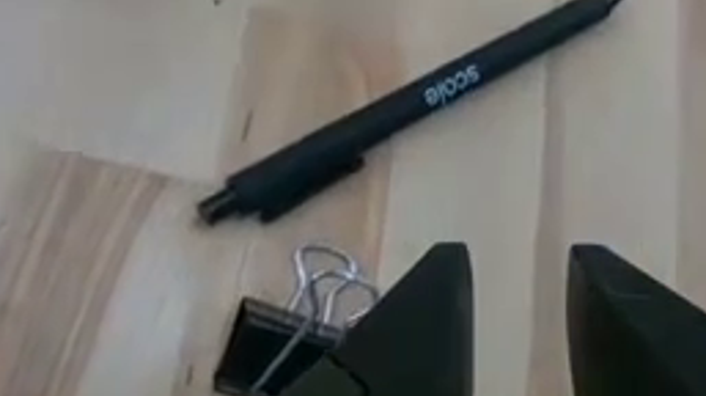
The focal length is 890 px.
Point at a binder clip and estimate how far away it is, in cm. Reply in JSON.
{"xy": [284, 336], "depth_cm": 20.3}
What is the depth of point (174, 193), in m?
0.21
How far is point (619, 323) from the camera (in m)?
0.08
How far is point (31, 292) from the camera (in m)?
0.19
